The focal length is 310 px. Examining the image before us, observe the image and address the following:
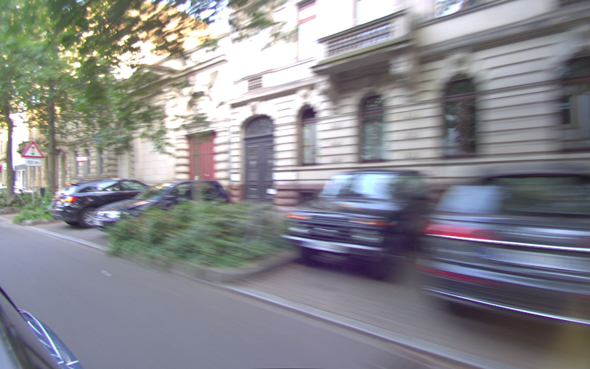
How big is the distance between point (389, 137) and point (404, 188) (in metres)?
4.10

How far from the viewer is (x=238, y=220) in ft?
20.2

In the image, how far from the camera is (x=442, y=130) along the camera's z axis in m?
8.87

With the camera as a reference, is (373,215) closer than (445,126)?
Yes

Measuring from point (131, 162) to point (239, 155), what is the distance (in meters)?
9.81

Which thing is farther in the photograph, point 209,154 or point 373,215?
point 209,154

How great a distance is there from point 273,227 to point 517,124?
257 inches

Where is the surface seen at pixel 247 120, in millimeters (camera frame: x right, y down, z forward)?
(-1890, -2726, 13581)

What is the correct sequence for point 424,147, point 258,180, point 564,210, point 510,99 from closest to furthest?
point 564,210 → point 510,99 → point 424,147 → point 258,180

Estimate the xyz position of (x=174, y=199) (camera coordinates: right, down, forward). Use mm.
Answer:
(-3298, 449, 8705)

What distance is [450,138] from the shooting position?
8.94 m

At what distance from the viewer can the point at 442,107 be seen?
29.2ft

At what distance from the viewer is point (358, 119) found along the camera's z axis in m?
10.4

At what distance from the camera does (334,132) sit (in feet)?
35.0

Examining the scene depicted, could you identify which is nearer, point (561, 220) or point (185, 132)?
point (561, 220)

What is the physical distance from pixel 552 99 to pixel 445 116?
2.41 metres

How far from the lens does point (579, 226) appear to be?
88.2 inches

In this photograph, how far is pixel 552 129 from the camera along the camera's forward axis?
23.4 ft

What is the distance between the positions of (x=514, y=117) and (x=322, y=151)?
5.57 metres

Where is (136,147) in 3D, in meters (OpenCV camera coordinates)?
(-9.54, -2.19, 19.06)

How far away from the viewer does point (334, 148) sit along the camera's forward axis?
10.7 metres

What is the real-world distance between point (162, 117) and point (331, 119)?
216 inches

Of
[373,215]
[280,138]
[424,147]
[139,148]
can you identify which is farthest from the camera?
[139,148]
